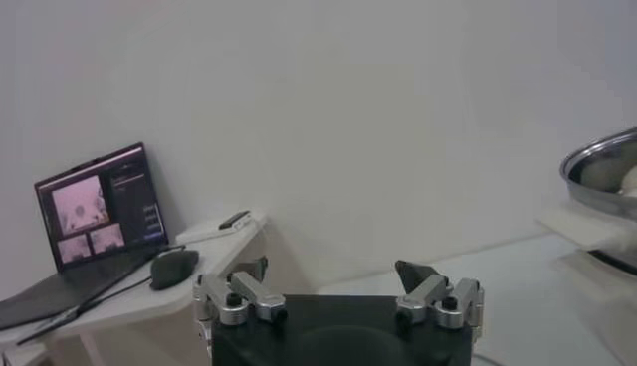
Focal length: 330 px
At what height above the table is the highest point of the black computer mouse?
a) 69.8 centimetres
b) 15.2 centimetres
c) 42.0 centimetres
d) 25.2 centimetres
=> d
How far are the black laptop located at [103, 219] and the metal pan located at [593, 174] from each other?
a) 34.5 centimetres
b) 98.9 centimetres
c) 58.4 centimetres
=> b
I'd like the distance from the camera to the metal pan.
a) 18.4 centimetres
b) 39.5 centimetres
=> b
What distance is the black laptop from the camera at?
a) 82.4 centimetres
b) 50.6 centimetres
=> a
